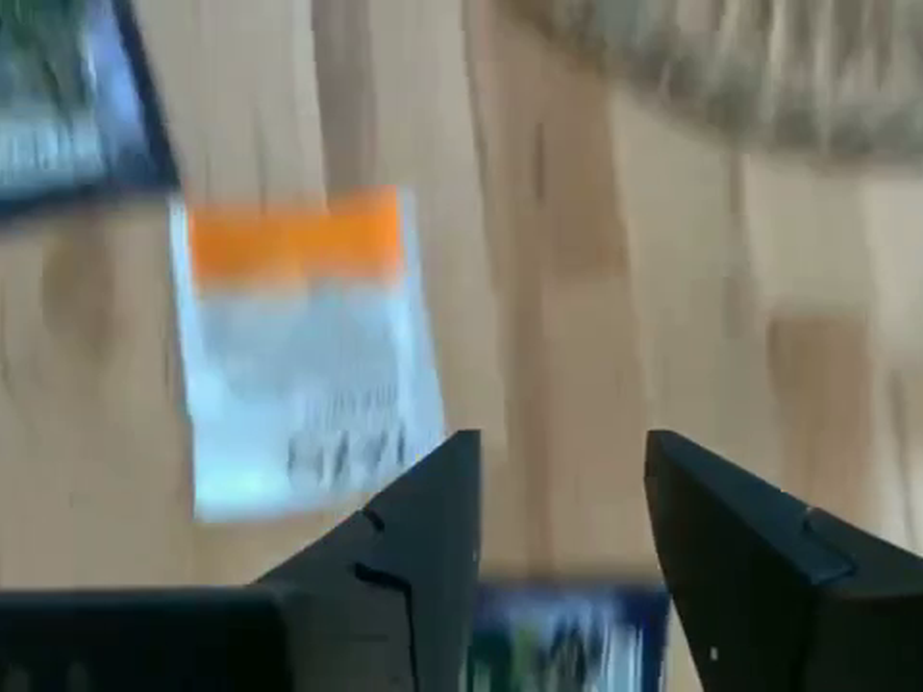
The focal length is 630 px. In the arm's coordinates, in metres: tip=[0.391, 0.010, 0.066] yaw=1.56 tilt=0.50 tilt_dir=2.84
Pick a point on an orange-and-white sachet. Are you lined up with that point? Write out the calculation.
Orange-and-white sachet: pixel (304, 346)
Spot straight below the gripper: (514, 439)
Error right in the picture ~ -0.057 m
Error up in the picture ~ 0.024 m
Picture right, in the arm's axes = (cos(yaw), sin(yaw)) = (cos(1.56), sin(1.56)) = (0.011, 1.000)
Picture up, in the arm's axes = (-sin(yaw), cos(yaw)) = (-1.000, 0.011)
Move = error right * picture right + error up * picture up = -0.057 * (0.011, 1.000) + 0.024 * (-1.000, 0.011) = (-0.025, -0.057) m
New position = tip + move = (0.391, 0.010) + (-0.025, -0.057) = (0.366, -0.047) m
Length of the move = sqrt((-0.025)**2 + (-0.057)**2) = 0.062 m
Lined up (within 0.02 m)? 0.062 >= 0.02, so no
